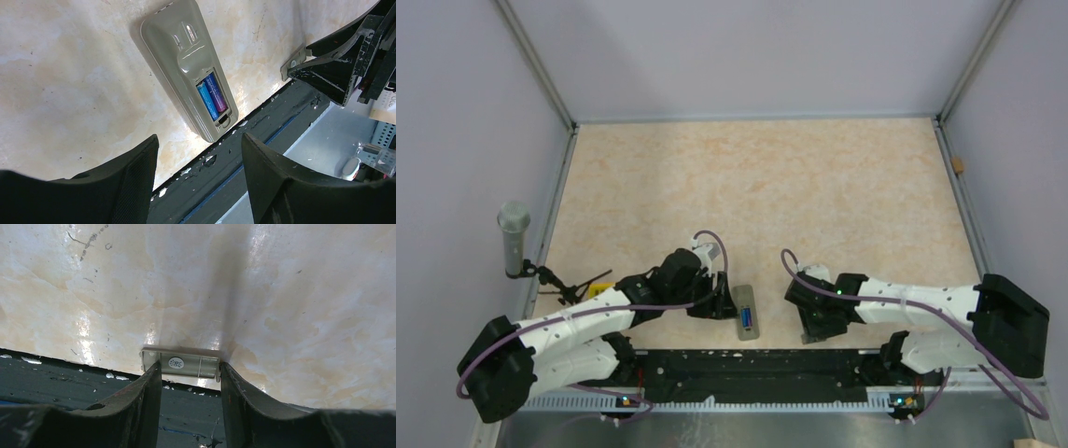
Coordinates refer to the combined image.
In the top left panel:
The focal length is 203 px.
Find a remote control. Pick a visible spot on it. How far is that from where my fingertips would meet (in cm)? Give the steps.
Where the fingertips would meet: pixel (201, 138), depth: about 14.9 cm
Remote control: pixel (182, 42), depth: about 14.8 cm
Forward = object depth - fingertip depth = 14.8 - 14.9 = -0.1 cm
Right of the fingertips: about -1.4 cm
Down from the fingertips: about -7.1 cm
Distance = sqrt(forward^2 + right^2 + down^2) = sqrt((-0.1)^2 + (-1.4)^2 + (-7.1)^2) = 7.2 cm
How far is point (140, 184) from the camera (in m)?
0.099
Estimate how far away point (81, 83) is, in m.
0.136
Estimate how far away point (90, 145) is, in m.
0.153
